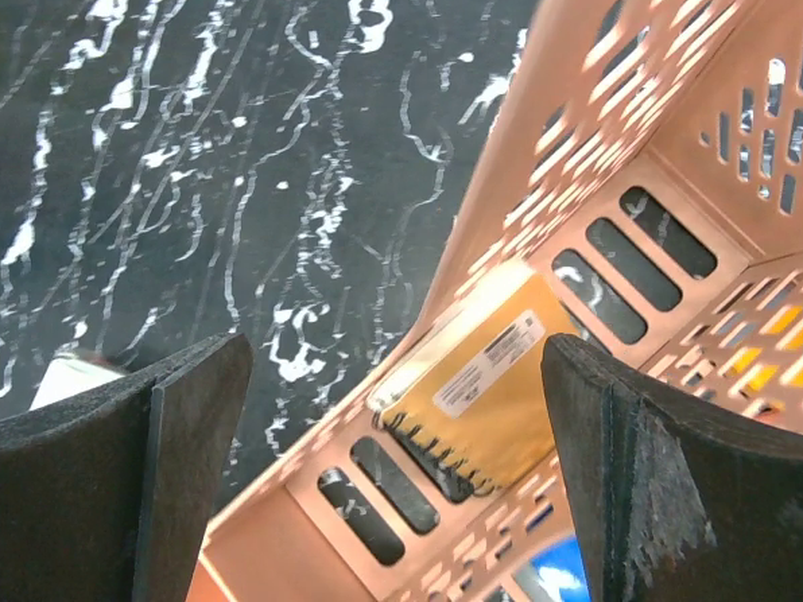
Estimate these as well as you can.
The notebook: left or right of the hand?
A. left B. right
-> B
Along the approach direction, how far is the notebook past the fingertips? Measure in cm.
-> 1.5 centimetres
